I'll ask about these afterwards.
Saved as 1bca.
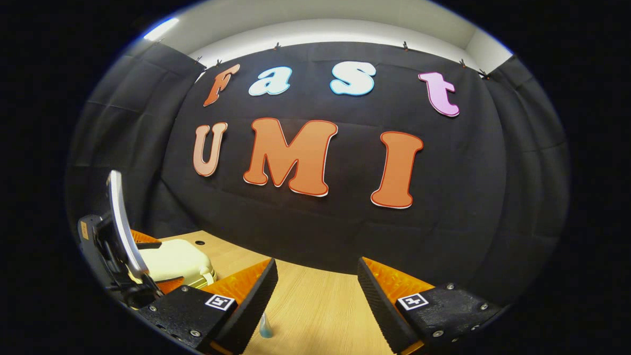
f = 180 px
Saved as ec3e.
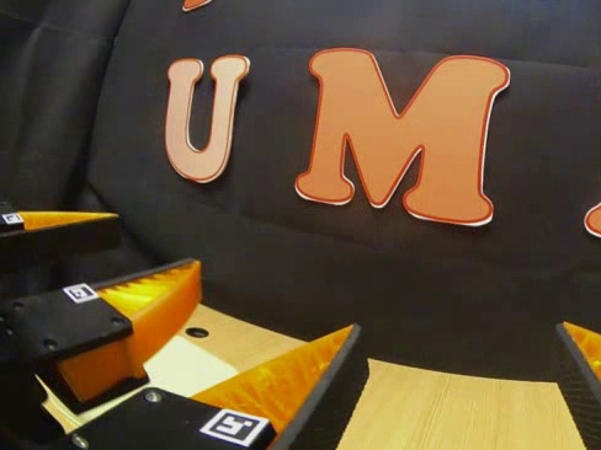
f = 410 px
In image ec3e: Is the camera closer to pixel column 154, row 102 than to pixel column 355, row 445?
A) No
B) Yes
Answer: A
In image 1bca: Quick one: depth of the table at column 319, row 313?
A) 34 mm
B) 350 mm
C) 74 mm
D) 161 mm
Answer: B
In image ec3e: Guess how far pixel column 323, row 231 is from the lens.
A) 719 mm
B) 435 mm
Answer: A
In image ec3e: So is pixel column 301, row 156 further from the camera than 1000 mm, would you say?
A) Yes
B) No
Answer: B
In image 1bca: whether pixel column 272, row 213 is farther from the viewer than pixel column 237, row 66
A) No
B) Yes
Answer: A
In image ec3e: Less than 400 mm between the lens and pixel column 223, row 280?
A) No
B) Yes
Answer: A
